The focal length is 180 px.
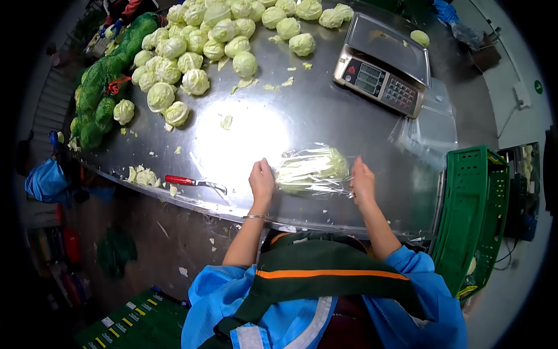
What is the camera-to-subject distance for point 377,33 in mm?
453

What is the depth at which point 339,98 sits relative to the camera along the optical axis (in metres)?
0.556

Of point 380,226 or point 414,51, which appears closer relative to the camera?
point 380,226

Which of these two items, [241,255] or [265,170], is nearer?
[241,255]

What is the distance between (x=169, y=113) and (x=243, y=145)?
0.285 meters

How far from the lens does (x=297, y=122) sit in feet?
1.822

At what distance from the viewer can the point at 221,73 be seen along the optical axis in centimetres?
56.4

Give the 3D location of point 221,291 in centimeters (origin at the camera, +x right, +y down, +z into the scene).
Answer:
(-8.5, 15.7, 18.4)

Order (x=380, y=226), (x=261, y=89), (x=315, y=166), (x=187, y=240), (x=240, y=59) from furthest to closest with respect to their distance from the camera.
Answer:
(x=187, y=240), (x=261, y=89), (x=240, y=59), (x=315, y=166), (x=380, y=226)

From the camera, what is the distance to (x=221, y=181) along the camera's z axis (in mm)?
537

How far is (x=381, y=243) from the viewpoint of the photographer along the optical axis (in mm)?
321

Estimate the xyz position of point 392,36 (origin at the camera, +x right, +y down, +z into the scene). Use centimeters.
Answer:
(41.8, -53.2, 45.6)

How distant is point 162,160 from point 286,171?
47.2cm

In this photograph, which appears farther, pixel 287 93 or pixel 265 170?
pixel 287 93

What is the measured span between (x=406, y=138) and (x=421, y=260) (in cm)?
44.8

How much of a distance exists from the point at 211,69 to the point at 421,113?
845 millimetres

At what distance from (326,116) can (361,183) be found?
0.882 feet

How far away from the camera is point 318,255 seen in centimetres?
27.0

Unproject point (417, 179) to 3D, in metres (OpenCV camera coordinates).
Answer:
(0.504, 0.032, 0.552)

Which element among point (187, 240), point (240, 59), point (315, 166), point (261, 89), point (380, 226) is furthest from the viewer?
point (187, 240)

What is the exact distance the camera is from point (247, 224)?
386 mm

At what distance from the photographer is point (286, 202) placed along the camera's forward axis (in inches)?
20.81

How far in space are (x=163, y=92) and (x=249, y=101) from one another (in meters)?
0.326
